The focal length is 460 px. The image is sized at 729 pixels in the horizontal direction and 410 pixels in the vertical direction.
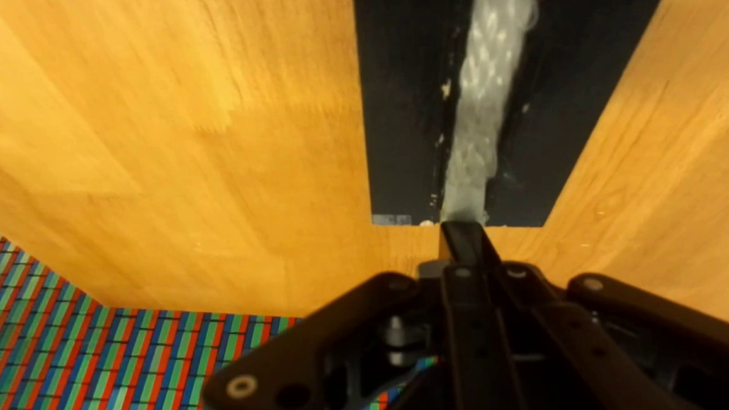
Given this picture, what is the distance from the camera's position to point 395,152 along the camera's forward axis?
15.0 centimetres

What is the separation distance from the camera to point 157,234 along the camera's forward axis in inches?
13.39

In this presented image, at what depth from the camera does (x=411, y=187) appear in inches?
6.43

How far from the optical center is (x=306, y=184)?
0.271m

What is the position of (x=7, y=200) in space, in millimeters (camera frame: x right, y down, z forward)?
(-238, -3, 317)

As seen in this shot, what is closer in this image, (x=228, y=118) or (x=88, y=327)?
(x=228, y=118)

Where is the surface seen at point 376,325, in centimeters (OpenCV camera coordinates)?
(0.3, 2.8, 10.7)

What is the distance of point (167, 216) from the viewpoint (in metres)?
0.317

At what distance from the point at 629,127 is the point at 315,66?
14.5 centimetres

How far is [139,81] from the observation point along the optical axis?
213 mm

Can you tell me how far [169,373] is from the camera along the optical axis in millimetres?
747

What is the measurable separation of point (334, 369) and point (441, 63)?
0.080m

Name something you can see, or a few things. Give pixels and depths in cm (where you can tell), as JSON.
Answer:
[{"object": "rope", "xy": [490, 60]}, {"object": "black bar", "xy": [404, 99], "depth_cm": 13.1}, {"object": "ridge", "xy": [477, 130], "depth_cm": 13.8}]

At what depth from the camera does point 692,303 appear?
1.177ft

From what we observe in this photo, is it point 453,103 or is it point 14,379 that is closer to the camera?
point 453,103

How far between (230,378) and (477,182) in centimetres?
10.1

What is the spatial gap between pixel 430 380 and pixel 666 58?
163 mm

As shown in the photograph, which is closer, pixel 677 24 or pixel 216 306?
pixel 677 24
